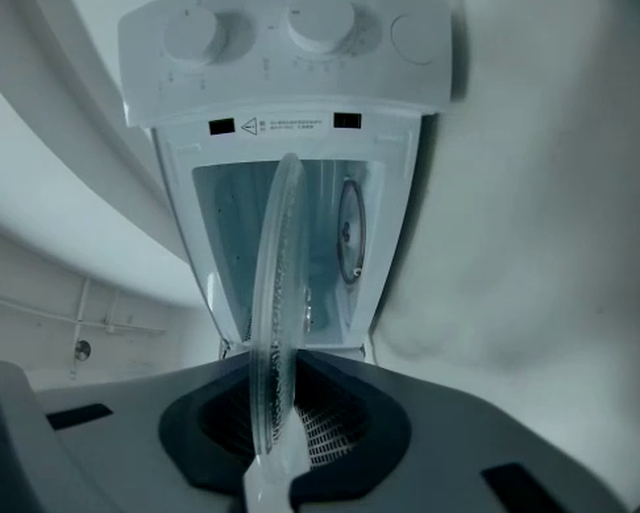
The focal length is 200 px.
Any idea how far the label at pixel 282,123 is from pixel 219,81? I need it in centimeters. Approximately 5.7 centimeters.
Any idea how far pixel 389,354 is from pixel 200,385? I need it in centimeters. Approximately 26.6 centimeters.
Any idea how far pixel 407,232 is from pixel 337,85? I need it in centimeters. Approximately 17.1 centimeters.
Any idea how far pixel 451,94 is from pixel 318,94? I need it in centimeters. Approximately 11.5 centimeters.
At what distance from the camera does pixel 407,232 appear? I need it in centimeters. Approximately 22.7 centimeters.
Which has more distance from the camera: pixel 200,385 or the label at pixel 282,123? The label at pixel 282,123.
